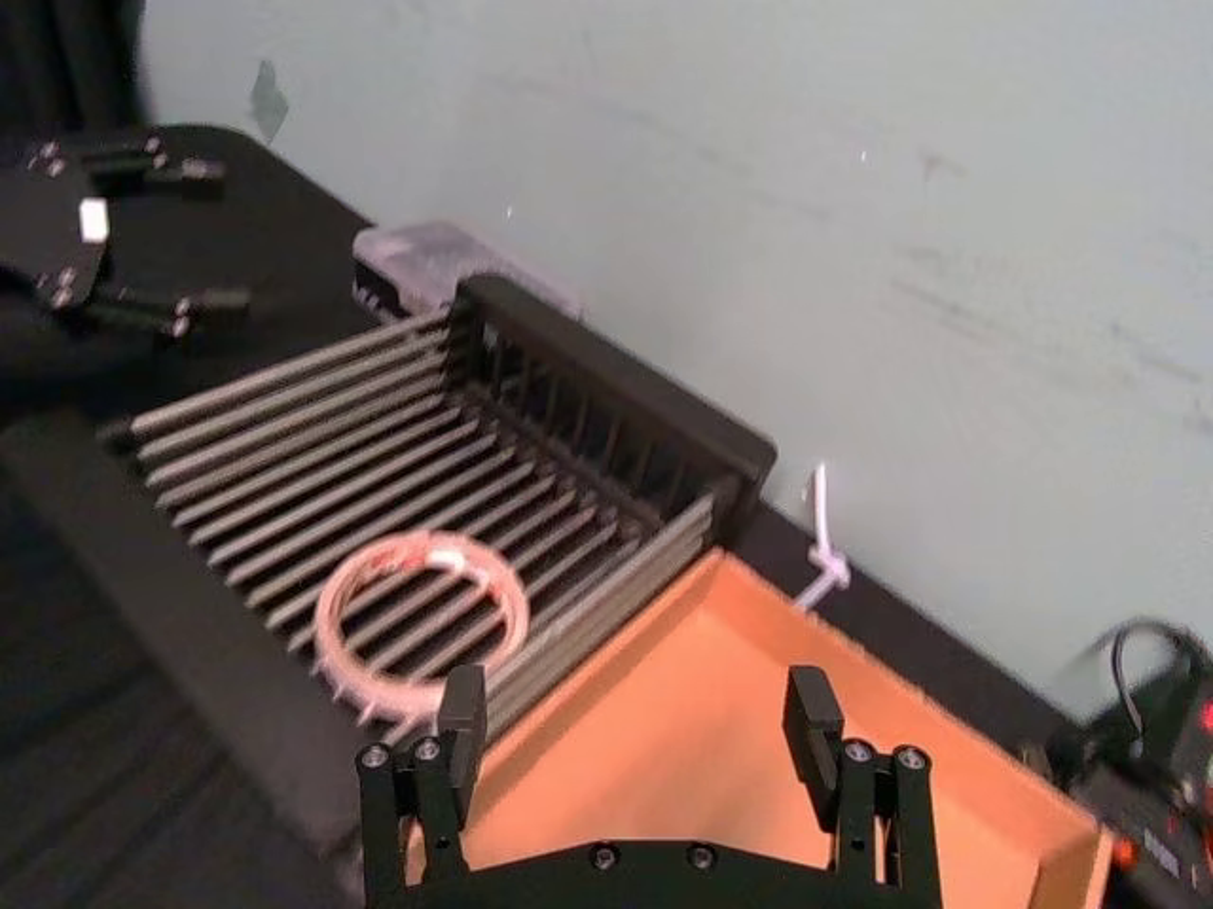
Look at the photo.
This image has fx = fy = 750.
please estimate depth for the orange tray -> Roughly 33.8cm.
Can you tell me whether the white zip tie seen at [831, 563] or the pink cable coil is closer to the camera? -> Closer: the pink cable coil
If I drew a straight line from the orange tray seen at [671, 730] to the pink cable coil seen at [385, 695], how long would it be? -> approx 12.8cm
